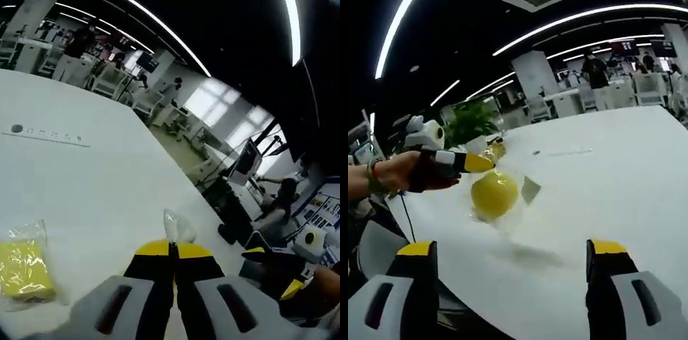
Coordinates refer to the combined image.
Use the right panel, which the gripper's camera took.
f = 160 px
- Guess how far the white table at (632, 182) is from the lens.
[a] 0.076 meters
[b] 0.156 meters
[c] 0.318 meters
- [c] 0.318 meters
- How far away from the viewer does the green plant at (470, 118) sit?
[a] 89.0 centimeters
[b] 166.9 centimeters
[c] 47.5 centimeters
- [a] 89.0 centimeters
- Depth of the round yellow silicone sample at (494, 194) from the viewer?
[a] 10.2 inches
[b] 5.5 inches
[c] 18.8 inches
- [a] 10.2 inches
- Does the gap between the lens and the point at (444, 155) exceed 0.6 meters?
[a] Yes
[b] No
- [b] No
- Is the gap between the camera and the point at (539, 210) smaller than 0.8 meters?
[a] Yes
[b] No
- [a] Yes
